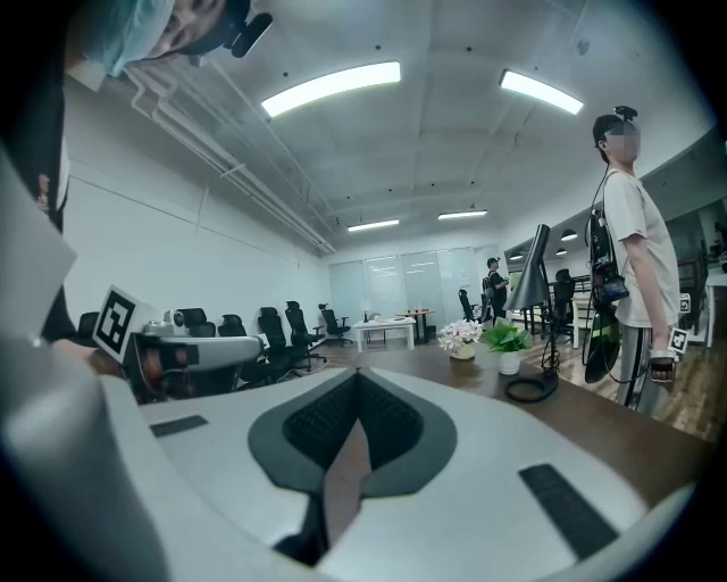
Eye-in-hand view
Query: The spot at pixel column 250, row 201 closer than 200 centimeters to the lens?
(A) No
(B) Yes
Result: A
Query: Which is nearer to us in this shot, the spot at pixel column 411, row 223 or the spot at pixel column 329, row 142?
(A) the spot at pixel column 411, row 223
(B) the spot at pixel column 329, row 142
Result: B
Query: Range to the spot at pixel column 219, row 222?
(A) 291 centimeters
(B) 190 centimeters
(C) 446 centimeters
Result: B
Query: Please report the distance between the lens and the spot at pixel column 343, row 132.
(A) 216 centimeters
(B) 436 centimeters
(C) 882 centimeters
Result: A
Query: depth from camera for the spot at pixel column 277, row 244
(A) 324 centimeters
(B) 197 centimeters
Result: A
Query: What distance is there between the spot at pixel column 277, row 244 and the spot at pixel column 343, row 132?
(A) 240 centimeters
(B) 381 centimeters
(C) 151 centimeters
(D) 604 centimeters
Result: A
Query: Distance of the spot at pixel column 359, row 294 from the lens?
(A) 700 centimeters
(B) 492 centimeters
Result: B
